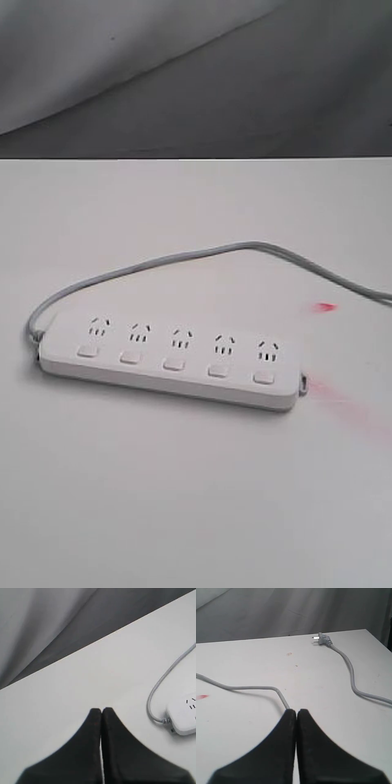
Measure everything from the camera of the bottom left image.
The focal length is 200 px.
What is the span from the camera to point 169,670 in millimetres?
524

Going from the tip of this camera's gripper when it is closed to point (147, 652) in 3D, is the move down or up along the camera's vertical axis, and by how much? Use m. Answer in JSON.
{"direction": "up", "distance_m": 0.126}

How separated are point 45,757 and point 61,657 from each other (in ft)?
1.92

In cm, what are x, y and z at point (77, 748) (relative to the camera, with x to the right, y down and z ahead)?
(-0.7, 2.2, 7.4)

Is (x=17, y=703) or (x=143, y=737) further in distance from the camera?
(x=17, y=703)

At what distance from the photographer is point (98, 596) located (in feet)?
2.79

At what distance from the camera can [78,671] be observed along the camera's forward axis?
62.7cm

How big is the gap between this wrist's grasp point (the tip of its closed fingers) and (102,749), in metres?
0.01

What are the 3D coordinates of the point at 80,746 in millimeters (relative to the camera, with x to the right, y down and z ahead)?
(-6, 22, 75)

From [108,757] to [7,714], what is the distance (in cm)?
60.2

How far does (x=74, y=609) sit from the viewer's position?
0.84m

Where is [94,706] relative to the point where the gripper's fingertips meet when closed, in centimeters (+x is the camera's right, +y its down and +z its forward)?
(-1.2, 2.7, 41.5)

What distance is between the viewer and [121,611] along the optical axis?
965 millimetres

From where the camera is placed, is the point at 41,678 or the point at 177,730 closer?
the point at 177,730

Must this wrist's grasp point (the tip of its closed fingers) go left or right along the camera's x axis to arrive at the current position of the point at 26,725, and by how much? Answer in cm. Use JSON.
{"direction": "left", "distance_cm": 20.2}

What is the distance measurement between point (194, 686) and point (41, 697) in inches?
16.61

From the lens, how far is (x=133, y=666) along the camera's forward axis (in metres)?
0.57

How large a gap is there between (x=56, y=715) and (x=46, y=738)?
63 mm

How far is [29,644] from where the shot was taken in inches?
33.78

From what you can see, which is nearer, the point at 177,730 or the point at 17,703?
the point at 177,730

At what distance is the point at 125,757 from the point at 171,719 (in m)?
0.39

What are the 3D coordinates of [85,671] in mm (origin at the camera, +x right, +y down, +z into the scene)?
(-37, -43, 616)

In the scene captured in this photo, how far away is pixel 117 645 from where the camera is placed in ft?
2.10

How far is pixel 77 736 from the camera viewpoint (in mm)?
84

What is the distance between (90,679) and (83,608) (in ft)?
1.36
